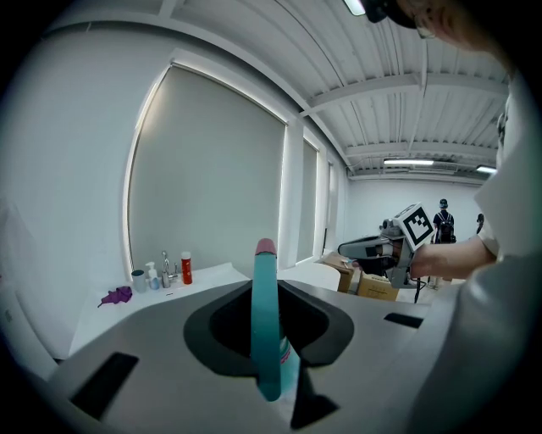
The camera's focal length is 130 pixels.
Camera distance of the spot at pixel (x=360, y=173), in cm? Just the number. 334.4
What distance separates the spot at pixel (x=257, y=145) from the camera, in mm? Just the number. 1232
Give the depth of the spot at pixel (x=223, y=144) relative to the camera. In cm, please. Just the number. 97.1
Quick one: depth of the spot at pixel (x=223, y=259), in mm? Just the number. 1097
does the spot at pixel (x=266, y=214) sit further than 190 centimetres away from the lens no
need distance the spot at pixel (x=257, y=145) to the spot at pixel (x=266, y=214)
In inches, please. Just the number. 29.9
